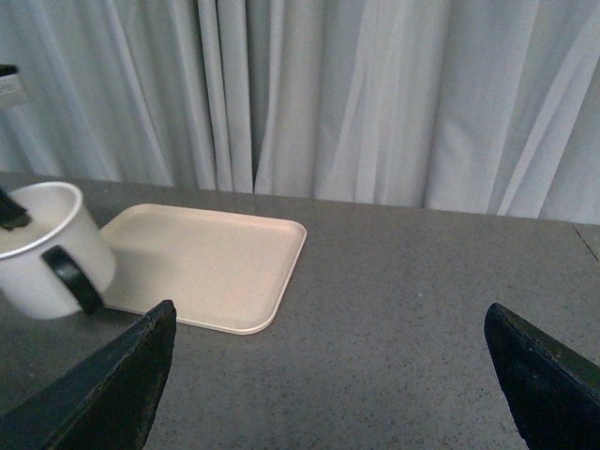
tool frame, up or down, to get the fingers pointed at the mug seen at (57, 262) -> down
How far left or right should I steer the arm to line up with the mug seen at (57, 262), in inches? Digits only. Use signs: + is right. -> -8
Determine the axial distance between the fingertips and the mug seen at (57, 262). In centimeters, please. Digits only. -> 17
